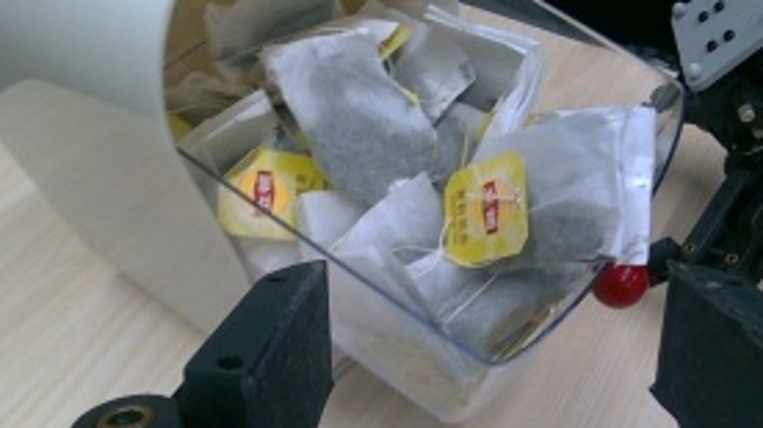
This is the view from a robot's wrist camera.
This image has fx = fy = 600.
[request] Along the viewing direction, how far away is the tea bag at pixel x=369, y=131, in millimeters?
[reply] Approx. 187 millimeters.
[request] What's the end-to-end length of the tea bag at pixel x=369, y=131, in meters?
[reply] Approx. 0.052 meters.
